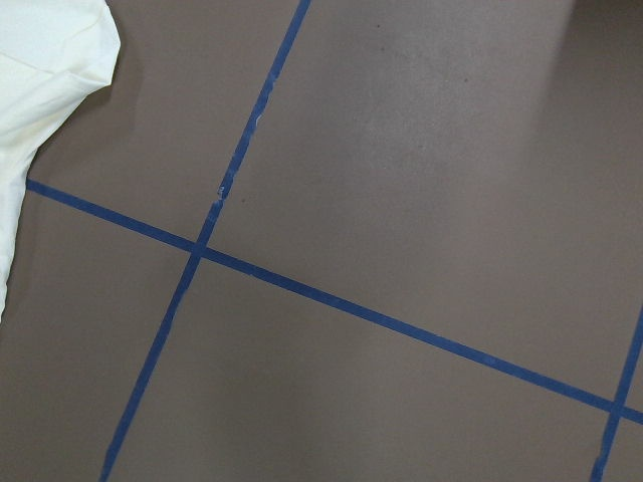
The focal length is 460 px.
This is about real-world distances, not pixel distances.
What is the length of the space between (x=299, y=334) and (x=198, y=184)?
16.7cm

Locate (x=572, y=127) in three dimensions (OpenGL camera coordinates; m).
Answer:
(0.237, 0.107, -0.441)

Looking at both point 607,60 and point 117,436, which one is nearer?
point 117,436

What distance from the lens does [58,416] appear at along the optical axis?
0.41 meters

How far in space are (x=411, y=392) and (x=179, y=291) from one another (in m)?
0.23

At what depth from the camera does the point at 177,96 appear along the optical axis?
44.2 centimetres

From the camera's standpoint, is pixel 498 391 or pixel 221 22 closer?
pixel 498 391

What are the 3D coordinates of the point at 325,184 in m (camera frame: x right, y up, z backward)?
(0.002, 0.052, -0.432)

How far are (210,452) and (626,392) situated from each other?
371mm

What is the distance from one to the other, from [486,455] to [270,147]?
337 millimetres

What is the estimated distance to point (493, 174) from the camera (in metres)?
0.43

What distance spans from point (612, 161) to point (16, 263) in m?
0.56

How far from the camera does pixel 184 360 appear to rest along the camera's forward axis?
1.350 ft

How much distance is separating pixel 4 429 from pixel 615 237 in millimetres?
574

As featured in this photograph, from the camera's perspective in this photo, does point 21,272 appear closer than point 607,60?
Yes

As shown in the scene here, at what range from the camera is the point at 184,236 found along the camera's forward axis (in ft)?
1.40

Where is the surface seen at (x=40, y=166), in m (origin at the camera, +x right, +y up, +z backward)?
(-0.264, 0.069, -0.433)

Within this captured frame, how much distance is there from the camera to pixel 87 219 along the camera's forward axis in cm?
42.7

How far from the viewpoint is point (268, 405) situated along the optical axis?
0.41 metres

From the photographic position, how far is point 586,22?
0.45m

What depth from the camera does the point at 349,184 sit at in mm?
432
